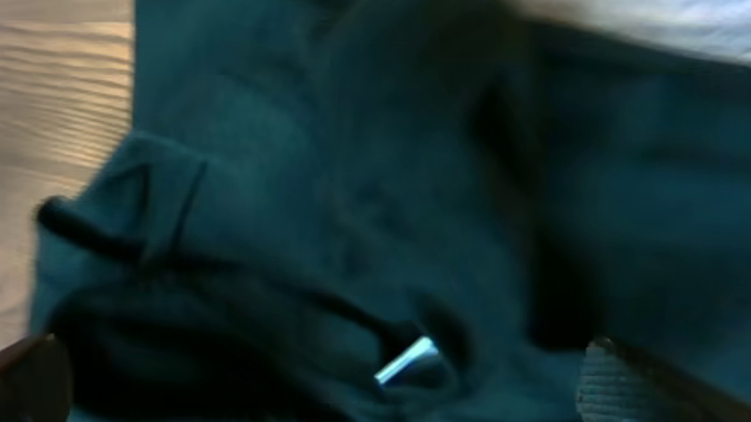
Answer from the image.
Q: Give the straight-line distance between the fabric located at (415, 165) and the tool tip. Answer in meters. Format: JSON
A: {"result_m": 0.084}
